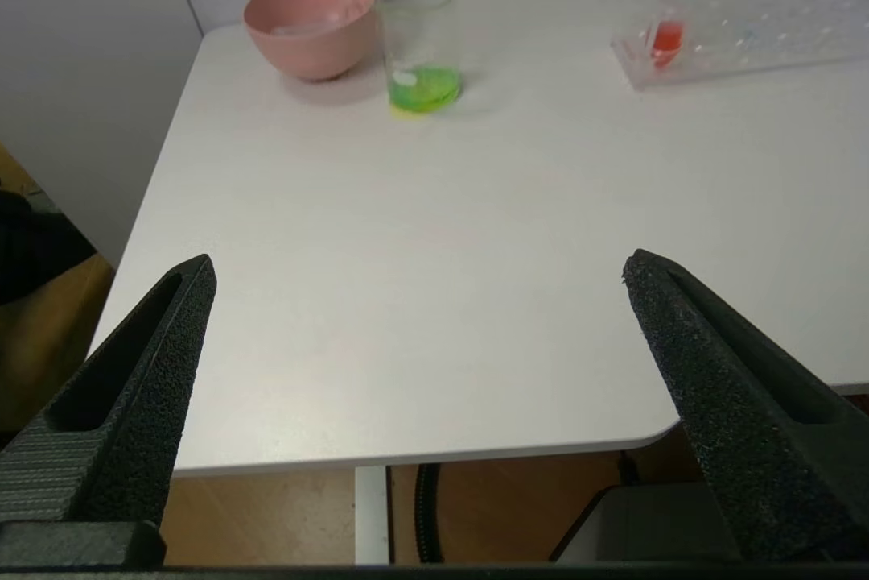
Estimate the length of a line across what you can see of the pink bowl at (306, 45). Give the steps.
Actual size ~ 12.8 cm
Edges: (253, 40), (375, 40)
Size in pixels = 375 - 253 = 122 px
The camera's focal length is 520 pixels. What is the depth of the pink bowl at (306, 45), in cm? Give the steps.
Distance from the camera = focal length * actual size / size in pixels = 520 * 12.8 / 122 = 54.6 cm
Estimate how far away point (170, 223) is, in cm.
47.6
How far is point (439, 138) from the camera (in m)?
0.489
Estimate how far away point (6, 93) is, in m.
0.791
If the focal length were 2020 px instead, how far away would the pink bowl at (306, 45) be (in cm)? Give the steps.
Distance from the camera = focal length * actual size / size in pixels = 2020 * 12.8 / 122 = 211.9 cm
